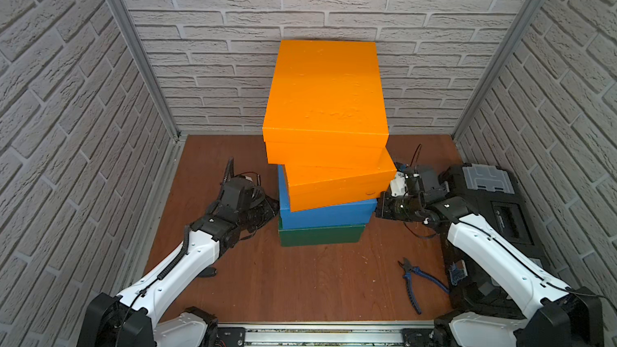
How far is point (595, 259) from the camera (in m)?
0.678
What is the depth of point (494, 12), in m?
0.890
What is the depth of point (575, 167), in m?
0.724
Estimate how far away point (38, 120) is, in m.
0.607
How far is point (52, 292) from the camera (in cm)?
65.9
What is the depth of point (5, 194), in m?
0.546
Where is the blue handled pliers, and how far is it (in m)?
(409, 269), 0.872 m
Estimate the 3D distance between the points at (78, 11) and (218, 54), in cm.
38.5
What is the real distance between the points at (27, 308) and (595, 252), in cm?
123.6
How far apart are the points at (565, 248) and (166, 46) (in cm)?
129.1
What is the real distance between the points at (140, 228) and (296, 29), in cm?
84.3
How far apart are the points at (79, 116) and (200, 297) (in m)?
0.567
